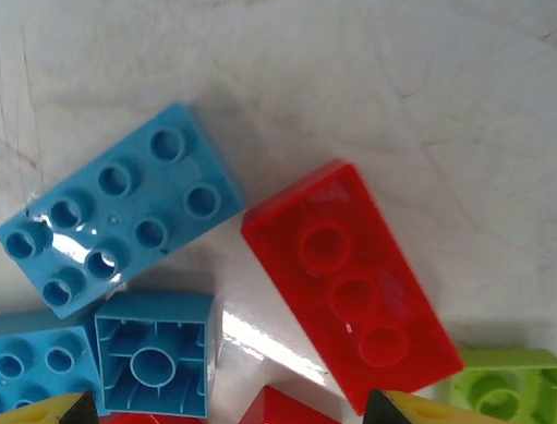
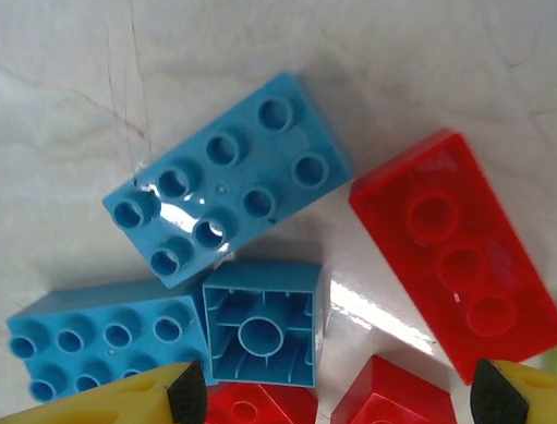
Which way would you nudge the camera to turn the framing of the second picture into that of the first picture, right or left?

right

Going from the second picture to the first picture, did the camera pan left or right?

right

